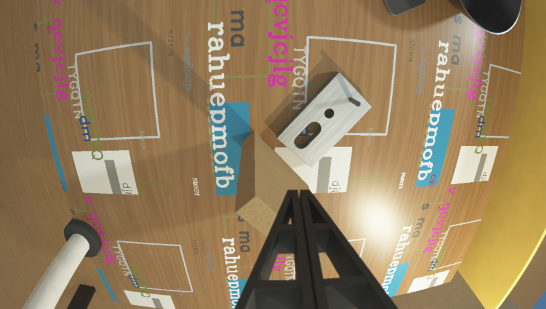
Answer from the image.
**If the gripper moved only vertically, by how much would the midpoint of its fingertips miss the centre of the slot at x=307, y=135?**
9.0 centimeters

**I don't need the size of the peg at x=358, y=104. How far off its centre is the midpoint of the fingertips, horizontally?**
12.1 centimeters

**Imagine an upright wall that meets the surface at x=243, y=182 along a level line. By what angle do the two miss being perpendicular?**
90 deg

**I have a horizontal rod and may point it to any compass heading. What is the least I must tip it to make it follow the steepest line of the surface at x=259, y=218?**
0 deg

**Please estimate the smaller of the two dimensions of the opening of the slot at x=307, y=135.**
2.2 centimeters

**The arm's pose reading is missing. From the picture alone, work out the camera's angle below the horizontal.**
67 deg

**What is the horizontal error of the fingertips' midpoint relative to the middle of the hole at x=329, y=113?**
9.6 centimeters

